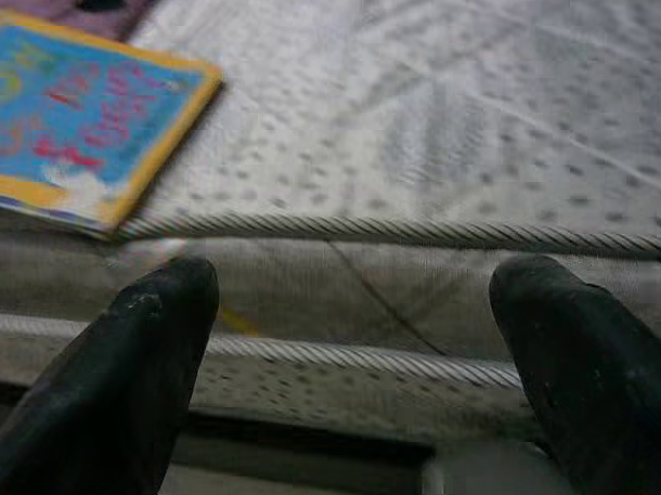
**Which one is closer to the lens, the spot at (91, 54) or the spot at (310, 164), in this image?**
spot at (310, 164)

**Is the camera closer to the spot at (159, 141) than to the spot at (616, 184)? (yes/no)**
no

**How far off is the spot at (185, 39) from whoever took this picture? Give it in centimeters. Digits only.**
39.8

